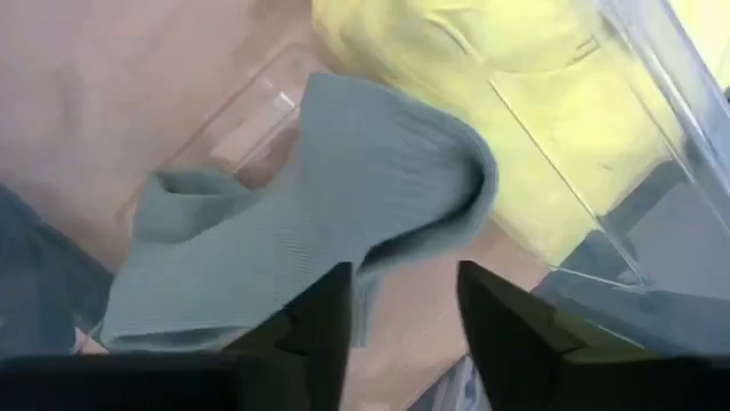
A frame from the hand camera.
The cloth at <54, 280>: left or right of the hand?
Easy: left.

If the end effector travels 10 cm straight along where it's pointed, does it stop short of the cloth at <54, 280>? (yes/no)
no

